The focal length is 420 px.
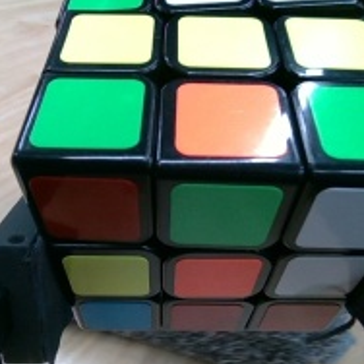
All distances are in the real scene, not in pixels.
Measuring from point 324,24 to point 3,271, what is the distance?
6.7cm

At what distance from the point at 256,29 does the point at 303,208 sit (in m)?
0.030

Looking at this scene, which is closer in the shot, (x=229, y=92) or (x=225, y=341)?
(x=229, y=92)

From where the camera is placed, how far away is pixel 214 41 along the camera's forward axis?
66 mm

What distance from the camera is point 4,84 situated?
0.309 m

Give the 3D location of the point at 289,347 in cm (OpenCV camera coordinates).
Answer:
(4.9, 7.6, 19.3)

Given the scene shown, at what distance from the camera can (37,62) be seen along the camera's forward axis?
0.349 m

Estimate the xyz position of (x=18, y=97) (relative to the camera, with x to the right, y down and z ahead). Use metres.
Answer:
(-0.120, -0.062, 0.303)

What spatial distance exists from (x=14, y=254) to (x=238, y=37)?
5.1 centimetres

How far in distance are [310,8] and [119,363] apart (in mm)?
163

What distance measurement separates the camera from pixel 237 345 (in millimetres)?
190

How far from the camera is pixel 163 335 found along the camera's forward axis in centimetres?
19.3

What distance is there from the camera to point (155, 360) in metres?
0.190

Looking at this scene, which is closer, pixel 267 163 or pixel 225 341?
pixel 267 163

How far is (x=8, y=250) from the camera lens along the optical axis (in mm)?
68

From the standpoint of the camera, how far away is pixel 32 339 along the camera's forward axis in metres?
0.075
